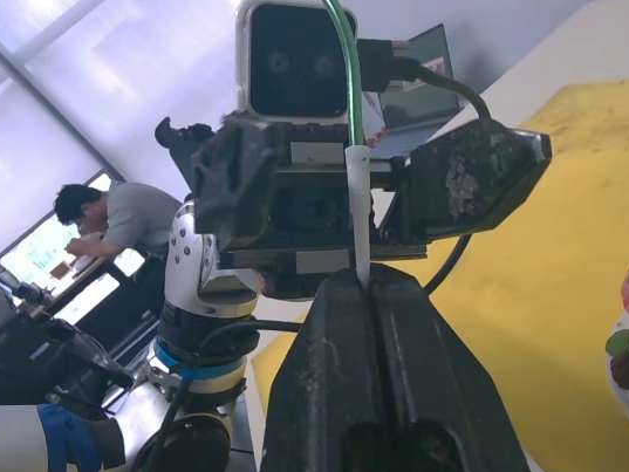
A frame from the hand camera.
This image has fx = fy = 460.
Tell me the distance between the camera and the point at (537,354). In cm, please.
Answer: 31 centimeters
Which one is more distant from the lens: the point at (305,39) or the point at (72,432)?
Answer: the point at (72,432)
Depth reading at the point at (374,80), in cm?
Answer: 17 centimeters
Distance of the point at (417,362) from camera < 10 centimeters?
Answer: yes
